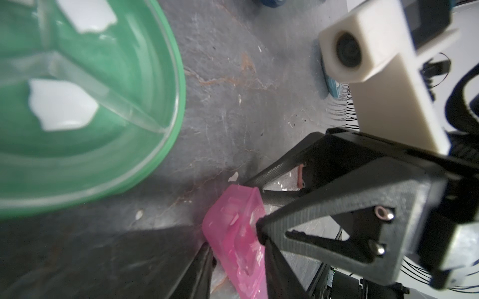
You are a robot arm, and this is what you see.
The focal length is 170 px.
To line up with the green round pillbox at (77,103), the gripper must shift left.
